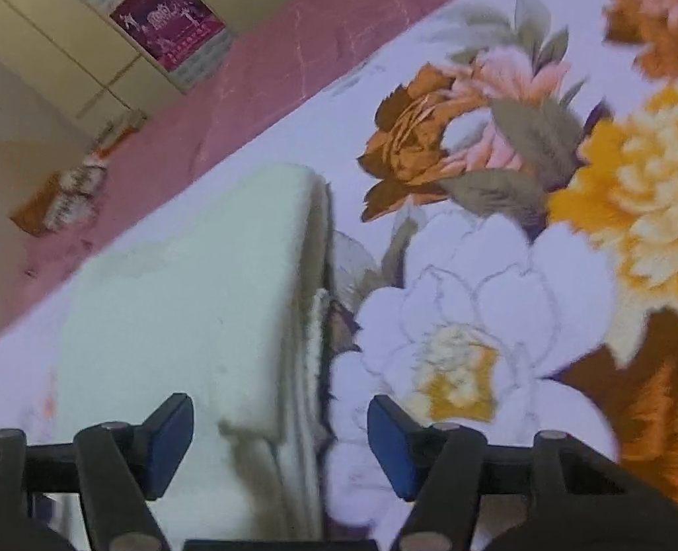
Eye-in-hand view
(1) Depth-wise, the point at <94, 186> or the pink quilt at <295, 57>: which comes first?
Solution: pink quilt at <295, 57>
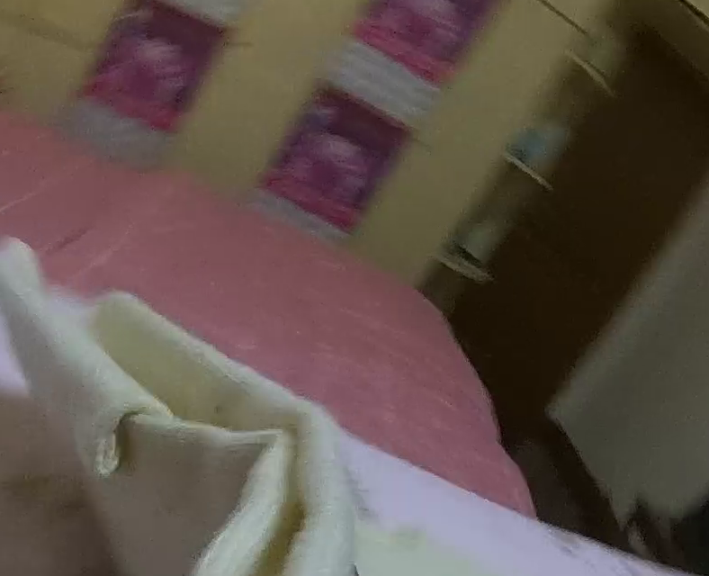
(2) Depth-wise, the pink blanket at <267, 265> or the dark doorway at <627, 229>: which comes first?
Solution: pink blanket
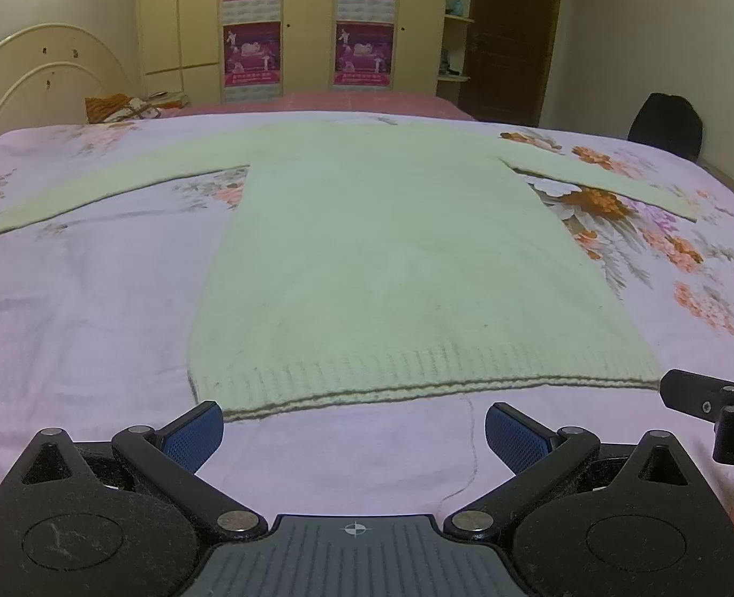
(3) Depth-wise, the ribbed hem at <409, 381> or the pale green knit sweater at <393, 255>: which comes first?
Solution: ribbed hem
